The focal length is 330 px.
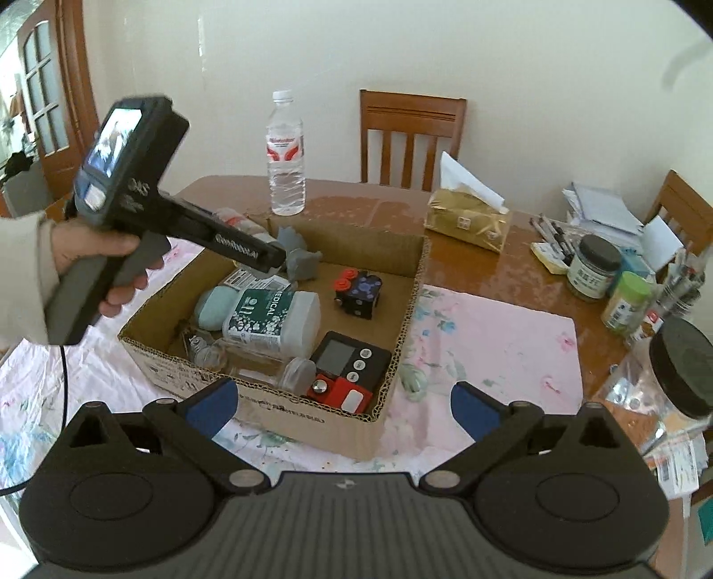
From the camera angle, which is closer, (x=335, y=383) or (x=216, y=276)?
(x=335, y=383)

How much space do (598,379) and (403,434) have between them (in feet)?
0.816

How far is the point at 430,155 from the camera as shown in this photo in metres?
1.116

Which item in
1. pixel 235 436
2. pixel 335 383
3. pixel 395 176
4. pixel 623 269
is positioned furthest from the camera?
pixel 395 176

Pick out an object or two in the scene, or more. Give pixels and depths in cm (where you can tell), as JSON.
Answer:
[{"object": "black timer", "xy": [352, 356], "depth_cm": 30.7}, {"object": "water bottle", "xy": [286, 154]}, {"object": "red toy", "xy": [346, 394], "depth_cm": 23.9}, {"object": "green-labelled tub", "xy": [272, 319], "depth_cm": 30.0}, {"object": "pale green case", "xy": [216, 307], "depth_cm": 34.1}]

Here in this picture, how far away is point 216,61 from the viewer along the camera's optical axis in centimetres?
108.8

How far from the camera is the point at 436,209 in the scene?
19.44 inches

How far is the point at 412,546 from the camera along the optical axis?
0.129ft

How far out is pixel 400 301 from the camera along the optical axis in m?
0.386

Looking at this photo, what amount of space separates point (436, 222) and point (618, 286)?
0.302m

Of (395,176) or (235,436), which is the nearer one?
(235,436)

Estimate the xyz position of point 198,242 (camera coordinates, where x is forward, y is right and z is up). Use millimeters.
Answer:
(208, -100, 43)

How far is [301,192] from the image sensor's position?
0.560 m

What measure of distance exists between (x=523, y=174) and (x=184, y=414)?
1.367 meters

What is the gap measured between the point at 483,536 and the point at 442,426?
0.261 meters

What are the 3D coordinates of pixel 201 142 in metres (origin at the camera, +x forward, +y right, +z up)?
(1.398, -0.719, 0.813)

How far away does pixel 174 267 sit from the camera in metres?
0.461

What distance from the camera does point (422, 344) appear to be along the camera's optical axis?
35.3 centimetres
